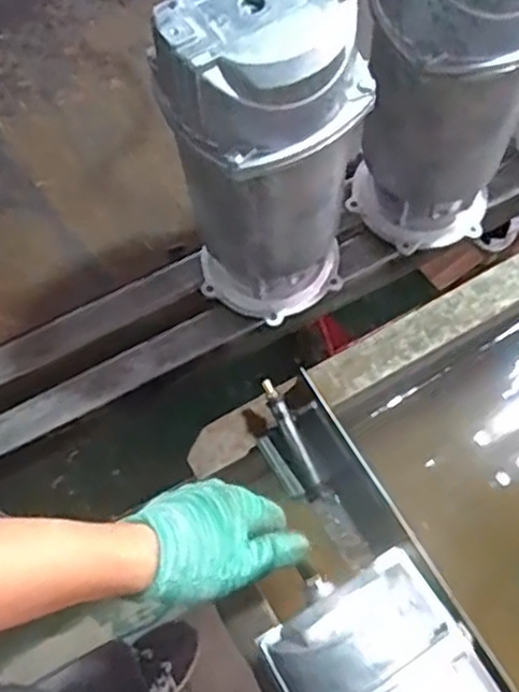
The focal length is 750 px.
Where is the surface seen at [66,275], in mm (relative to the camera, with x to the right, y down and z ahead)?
(-186, -67, 726)

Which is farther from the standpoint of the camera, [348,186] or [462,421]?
[462,421]

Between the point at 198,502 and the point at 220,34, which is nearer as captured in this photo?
the point at 220,34

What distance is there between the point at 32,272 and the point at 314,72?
1.298 ft

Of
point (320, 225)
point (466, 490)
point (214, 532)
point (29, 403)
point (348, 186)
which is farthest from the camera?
point (466, 490)

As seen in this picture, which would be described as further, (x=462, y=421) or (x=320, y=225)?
(x=462, y=421)

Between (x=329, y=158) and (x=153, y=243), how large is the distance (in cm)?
25.9

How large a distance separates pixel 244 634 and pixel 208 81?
409 mm

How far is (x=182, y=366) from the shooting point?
68.5 cm

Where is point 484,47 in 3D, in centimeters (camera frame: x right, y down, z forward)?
(14.6, -19.4, 49.7)

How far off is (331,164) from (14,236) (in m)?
0.370

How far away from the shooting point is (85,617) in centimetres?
136.3

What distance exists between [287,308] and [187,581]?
281 millimetres

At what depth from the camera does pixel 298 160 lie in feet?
1.608

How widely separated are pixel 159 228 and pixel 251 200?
0.729ft

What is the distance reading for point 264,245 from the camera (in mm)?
583

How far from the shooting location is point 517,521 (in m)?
0.839

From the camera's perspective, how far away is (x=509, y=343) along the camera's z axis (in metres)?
0.850

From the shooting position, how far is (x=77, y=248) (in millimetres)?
737

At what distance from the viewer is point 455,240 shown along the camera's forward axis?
2.348 feet

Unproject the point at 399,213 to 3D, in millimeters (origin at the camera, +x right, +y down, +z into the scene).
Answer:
(130, -123, 703)

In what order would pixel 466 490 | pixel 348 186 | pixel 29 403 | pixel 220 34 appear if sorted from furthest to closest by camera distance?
1. pixel 466 490
2. pixel 348 186
3. pixel 29 403
4. pixel 220 34

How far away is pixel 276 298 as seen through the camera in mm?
680
